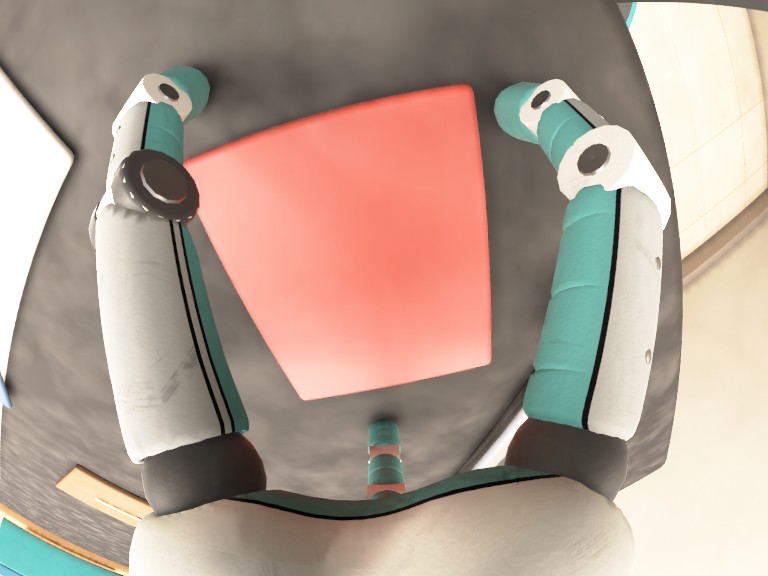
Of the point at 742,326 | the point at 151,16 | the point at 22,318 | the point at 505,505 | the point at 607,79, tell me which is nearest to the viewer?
the point at 505,505

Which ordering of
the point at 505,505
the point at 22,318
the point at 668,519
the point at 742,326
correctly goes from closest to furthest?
the point at 505,505 < the point at 22,318 < the point at 668,519 < the point at 742,326

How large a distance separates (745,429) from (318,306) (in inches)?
52.26

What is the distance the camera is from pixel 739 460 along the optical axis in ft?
1.974

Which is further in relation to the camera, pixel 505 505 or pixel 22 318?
pixel 22 318

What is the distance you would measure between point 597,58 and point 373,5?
7.9 cm

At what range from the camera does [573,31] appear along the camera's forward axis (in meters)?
0.087

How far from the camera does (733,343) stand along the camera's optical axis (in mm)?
817

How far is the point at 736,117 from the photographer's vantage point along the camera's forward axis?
73.5 centimetres

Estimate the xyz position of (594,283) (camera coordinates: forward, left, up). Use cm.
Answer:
(4.5, -3.0, 0.1)

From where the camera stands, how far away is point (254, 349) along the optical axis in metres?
0.160

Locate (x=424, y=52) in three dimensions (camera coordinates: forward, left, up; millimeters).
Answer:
(92, -12, 72)

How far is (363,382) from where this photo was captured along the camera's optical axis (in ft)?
0.558

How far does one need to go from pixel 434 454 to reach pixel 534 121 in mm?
228

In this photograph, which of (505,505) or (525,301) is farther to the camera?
(525,301)

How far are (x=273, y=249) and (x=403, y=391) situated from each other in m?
0.107

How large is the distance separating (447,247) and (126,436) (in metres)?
0.114

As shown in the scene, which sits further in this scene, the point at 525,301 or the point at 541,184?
the point at 525,301

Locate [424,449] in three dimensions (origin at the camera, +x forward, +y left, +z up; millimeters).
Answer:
(230, -28, -112)

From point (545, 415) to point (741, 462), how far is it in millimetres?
1294

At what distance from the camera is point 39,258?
4.61 inches

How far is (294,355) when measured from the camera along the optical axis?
155 millimetres

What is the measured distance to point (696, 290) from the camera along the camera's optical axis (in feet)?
3.386
